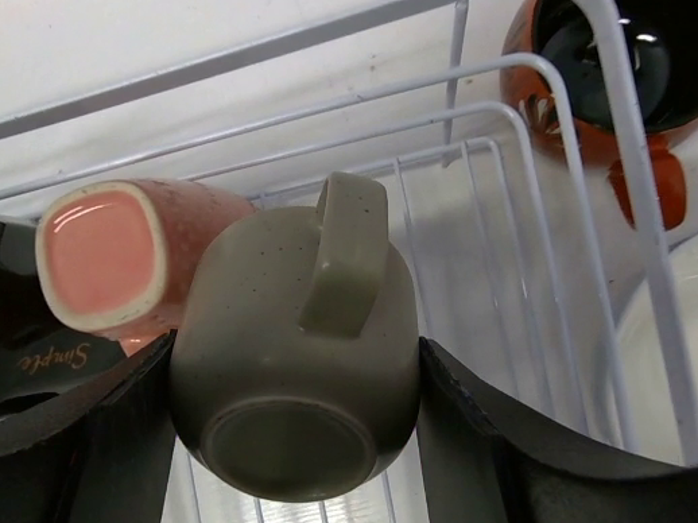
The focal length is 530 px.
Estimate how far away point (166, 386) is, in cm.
12.4
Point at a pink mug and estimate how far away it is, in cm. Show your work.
Position in the image: (121, 245)
Edges: (73, 327), (169, 181)
Apparent span = √((169 - 73)² + (327 - 181)²) = 175 px
True span ≈ 5.3 cm
Distance from the camera = focal length · true span / apparent span = 530 · 5.3 / 175 = 16.1 cm
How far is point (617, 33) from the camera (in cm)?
12.5
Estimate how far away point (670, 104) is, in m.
0.207
